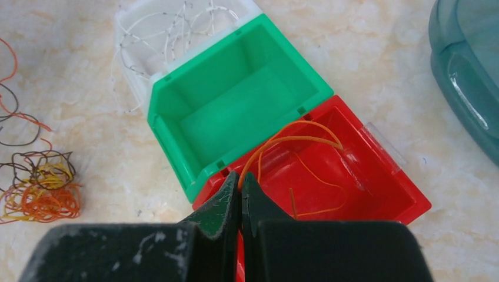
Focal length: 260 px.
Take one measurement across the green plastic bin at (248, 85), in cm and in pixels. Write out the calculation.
Actual size: about 18.0 cm
Opposite edges: (164, 149), (295, 49)
Size in the image = sqrt((295 - 164)^2 + (149 - 49)^2) = 165 px
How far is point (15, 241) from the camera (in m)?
0.331
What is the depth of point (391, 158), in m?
0.207
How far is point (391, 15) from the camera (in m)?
0.332
